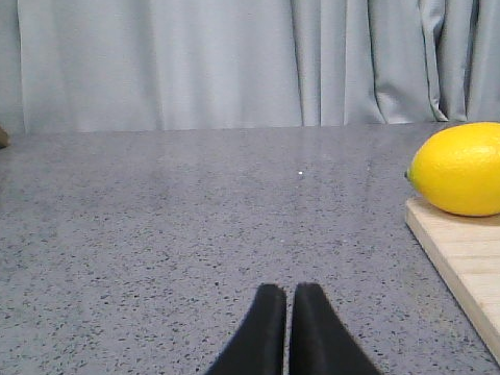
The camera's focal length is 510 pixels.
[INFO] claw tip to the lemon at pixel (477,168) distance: 10.3 in.
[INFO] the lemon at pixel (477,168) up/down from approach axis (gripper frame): 1.7 in down.
